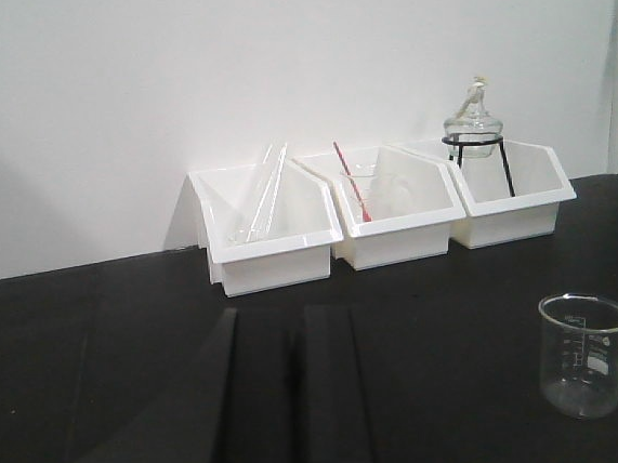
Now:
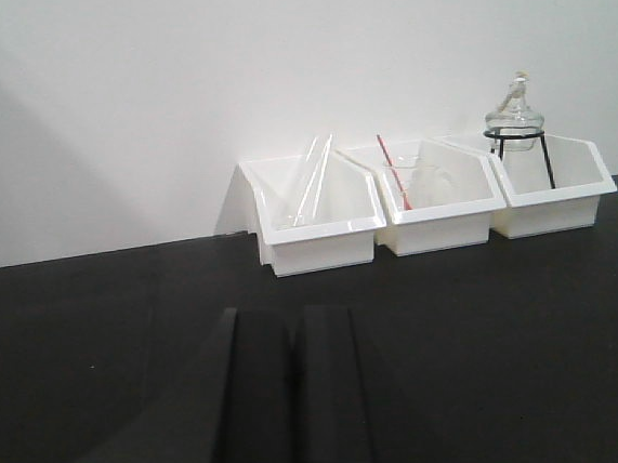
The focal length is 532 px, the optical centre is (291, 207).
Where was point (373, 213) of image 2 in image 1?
[330, 226]
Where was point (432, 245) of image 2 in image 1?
[391, 257]
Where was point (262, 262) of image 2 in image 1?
[212, 280]
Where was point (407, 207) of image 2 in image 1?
[366, 218]
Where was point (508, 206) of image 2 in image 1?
[467, 215]
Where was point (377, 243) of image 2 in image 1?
[334, 257]
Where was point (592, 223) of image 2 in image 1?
[552, 230]
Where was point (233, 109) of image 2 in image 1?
[180, 116]
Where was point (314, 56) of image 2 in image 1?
[266, 60]
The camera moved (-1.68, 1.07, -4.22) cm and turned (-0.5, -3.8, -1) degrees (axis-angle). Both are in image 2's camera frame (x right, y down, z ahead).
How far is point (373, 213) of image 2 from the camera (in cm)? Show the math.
Same point in image 1: (330, 226)
Lens distortion: small
With the camera's turn undone = (330, 226) rotated by (0.5, 3.8, 1) degrees = (365, 222)
Shift in y = 222 - 213 = 9 px, too small to triangulate
Estimated depth ≈ 65.8 cm
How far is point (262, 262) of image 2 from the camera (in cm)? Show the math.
Same point in image 1: (212, 280)
Lens distortion: small
With the camera's turn undone = (212, 280) rotated by (0.5, 3.8, 1) degrees = (247, 274)
Shift in x = 247 - 262 = -15 px
Pixels from centre = 247 - 291 = -44 px
Depth = (focal length * move right - pixels from centre * move ahead) / shift = (532 * (-1.68) - (-44) * (-4.22)) / (-15) = (-893.76 - 185.68) / (-15) = -1079.44 / (-15) = 72.0 cm
